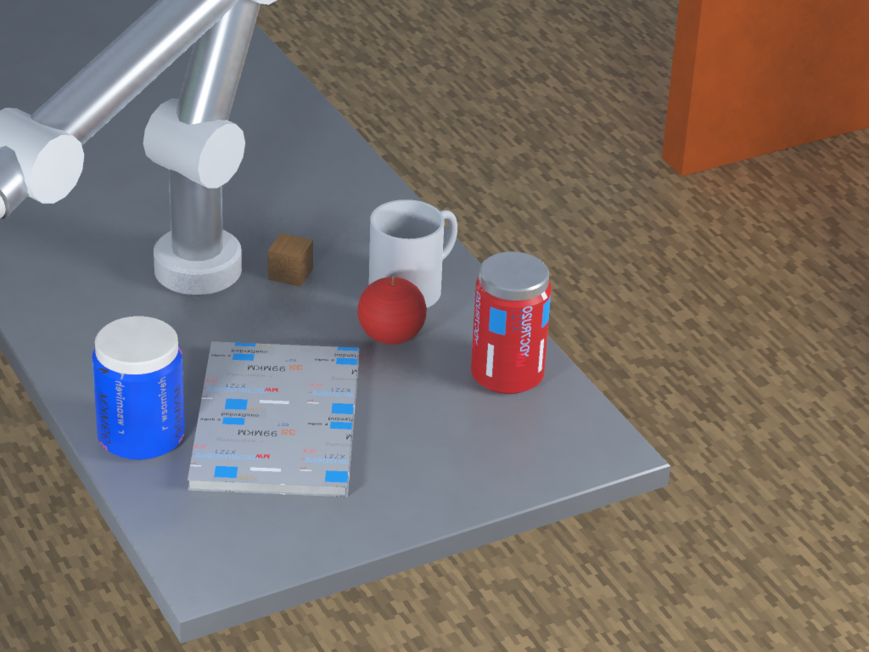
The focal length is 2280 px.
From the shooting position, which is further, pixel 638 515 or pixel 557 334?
pixel 557 334

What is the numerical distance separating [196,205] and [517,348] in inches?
15.76

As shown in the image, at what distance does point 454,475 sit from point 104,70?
0.551 metres

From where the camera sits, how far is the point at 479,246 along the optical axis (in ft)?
13.604

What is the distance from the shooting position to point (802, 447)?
3703mm

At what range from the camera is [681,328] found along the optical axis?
3962 millimetres

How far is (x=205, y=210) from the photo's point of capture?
2516 millimetres

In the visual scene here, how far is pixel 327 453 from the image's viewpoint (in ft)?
7.601

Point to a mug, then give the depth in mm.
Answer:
[411, 244], 2495 mm

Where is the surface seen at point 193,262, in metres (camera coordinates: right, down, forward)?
(-0.269, -0.071, 2.549)

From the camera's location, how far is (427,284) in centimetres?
253.6

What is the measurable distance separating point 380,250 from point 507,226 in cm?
170.5

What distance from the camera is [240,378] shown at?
241.4 cm

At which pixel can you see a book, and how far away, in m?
(276, 419), 2.359 m

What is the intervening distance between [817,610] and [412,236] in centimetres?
113.2

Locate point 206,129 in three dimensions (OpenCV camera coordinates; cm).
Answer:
(-24.5, -21.1, 245.1)

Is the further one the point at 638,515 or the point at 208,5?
the point at 638,515

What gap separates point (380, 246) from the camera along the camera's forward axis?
8.235ft

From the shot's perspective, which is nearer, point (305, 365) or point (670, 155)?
point (305, 365)
